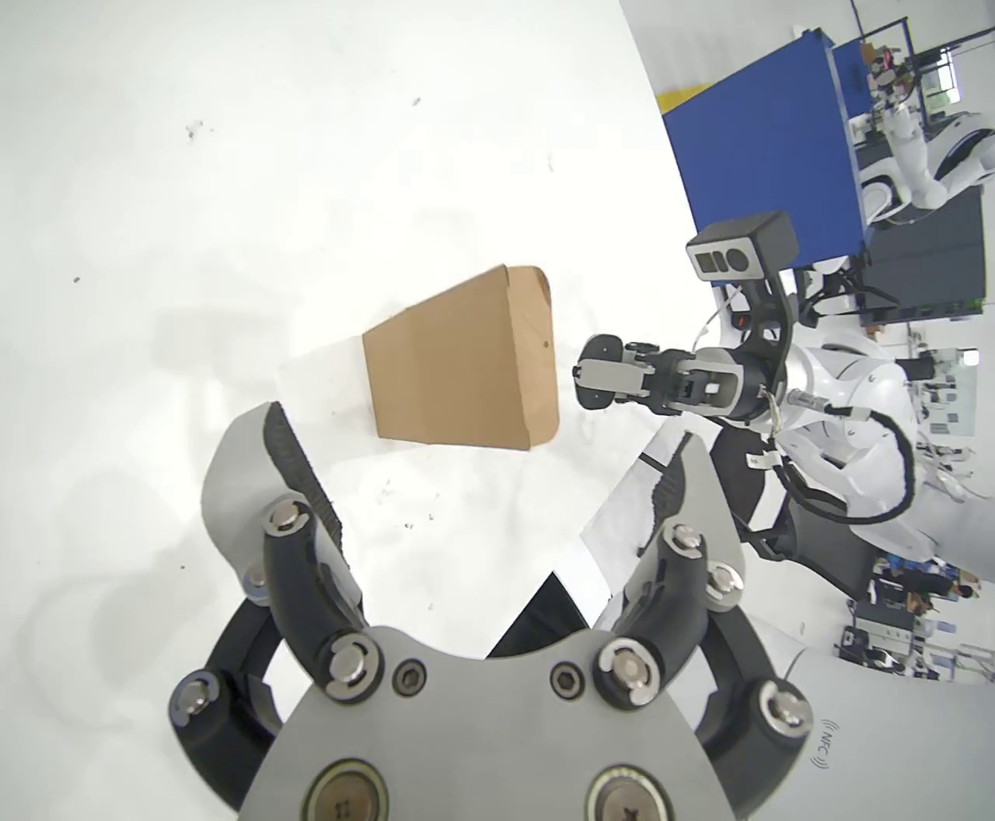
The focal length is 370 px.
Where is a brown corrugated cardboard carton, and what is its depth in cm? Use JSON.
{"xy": [464, 366], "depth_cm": 18.7}
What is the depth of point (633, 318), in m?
0.488
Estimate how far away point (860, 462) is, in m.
0.308
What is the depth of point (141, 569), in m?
0.200
